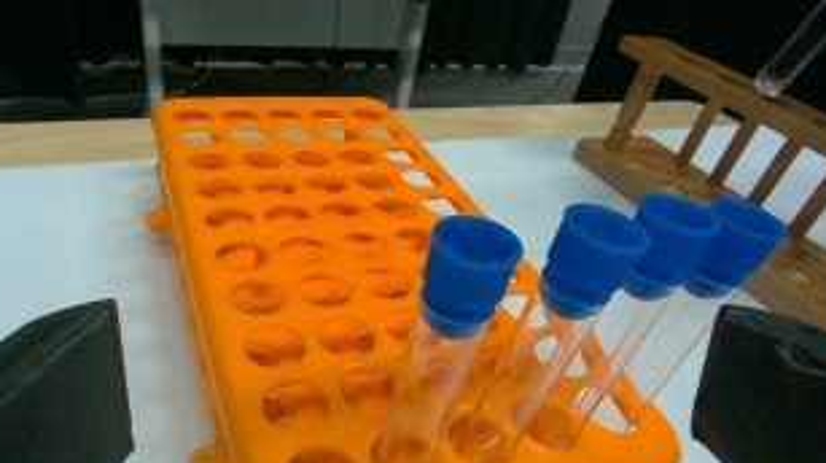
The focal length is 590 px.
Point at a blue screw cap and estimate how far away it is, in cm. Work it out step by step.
Position in the image: (676, 222)
Edge pixels: (651, 299), (685, 197)
Size in the image = √((685 − 651)² + (299 − 197)²) = 108 px
True size ≈ 2.3 cm
Depth = focal length × true size ÷ size in the image = 590 × 2.3 ÷ 108 = 12.6 cm
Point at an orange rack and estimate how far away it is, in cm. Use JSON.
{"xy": [310, 192], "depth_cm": 24.1}
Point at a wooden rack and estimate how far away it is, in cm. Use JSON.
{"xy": [808, 283], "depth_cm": 31.2}
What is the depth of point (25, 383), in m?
0.063
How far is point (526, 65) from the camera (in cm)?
257.3
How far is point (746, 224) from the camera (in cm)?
12.7
